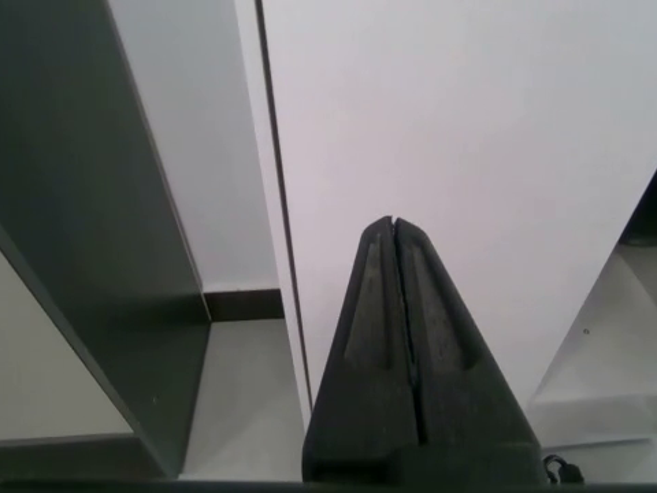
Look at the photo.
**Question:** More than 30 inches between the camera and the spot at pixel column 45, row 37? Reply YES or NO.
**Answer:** NO

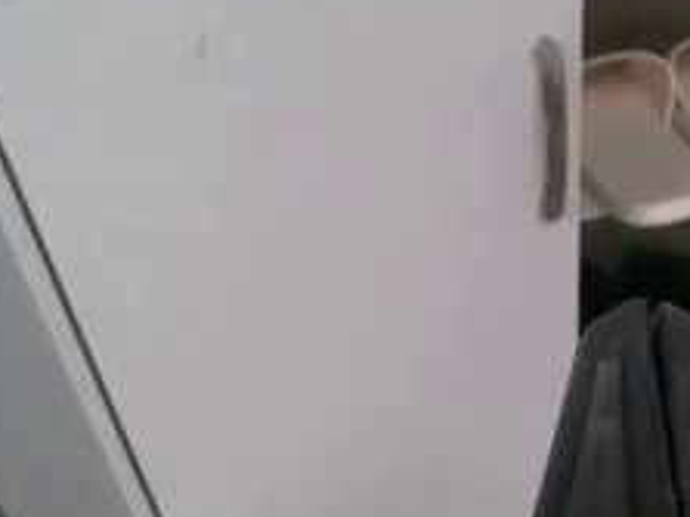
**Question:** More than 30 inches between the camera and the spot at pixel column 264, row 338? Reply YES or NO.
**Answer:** NO

